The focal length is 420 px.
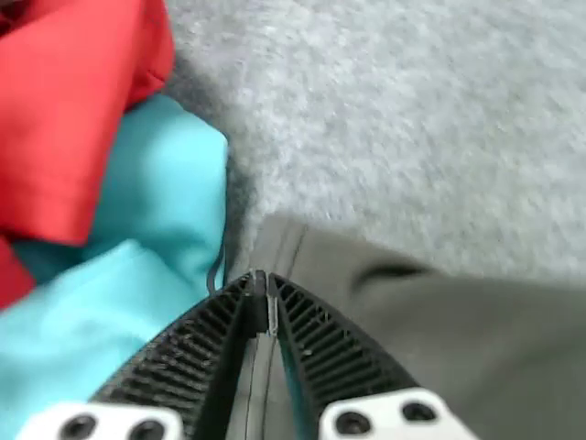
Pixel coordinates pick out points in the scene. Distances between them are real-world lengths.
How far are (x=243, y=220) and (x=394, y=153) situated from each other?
7.1 cm

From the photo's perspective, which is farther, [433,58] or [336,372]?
[433,58]

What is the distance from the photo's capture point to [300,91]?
0.18 meters

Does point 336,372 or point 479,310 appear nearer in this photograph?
point 336,372

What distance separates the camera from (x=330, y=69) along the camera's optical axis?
0.18m

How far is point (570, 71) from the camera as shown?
0.598 ft

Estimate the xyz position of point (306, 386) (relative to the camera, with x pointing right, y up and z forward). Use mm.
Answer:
(5, -33, 82)

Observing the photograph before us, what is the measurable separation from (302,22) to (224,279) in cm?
11.8

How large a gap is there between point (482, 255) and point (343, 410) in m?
0.13

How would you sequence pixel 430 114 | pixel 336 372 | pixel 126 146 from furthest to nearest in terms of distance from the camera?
pixel 430 114 > pixel 126 146 > pixel 336 372

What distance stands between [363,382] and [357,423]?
0.01 m

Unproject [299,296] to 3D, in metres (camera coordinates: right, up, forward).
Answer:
(0.005, -0.023, 0.115)

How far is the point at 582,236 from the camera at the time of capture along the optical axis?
0.18 metres

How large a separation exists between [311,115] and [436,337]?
0.337 feet

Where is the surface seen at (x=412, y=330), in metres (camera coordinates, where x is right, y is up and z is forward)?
(0.047, -0.042, 0.151)

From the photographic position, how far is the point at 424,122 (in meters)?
0.18

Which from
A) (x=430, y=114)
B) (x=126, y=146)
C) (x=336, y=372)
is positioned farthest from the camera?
(x=430, y=114)

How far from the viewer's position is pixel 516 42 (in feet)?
0.60

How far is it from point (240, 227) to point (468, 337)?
98 millimetres

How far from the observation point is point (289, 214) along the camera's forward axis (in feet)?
0.59

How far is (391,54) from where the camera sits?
7.28 inches

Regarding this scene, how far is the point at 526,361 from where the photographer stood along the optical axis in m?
0.15

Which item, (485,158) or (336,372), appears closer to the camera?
(336,372)
